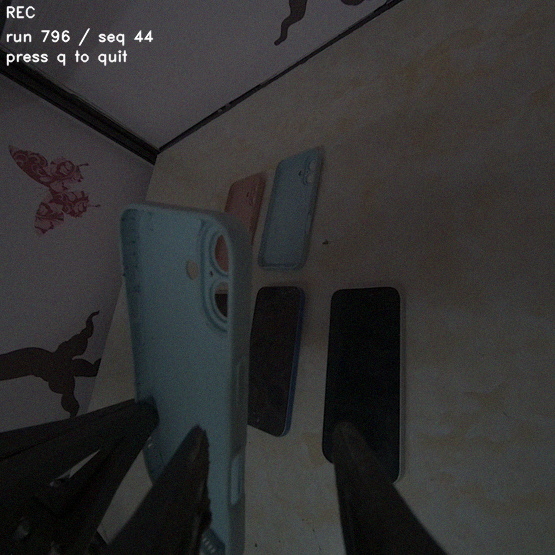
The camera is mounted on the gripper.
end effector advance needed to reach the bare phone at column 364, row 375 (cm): 14.1
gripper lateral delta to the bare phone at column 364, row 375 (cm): right by 8.6
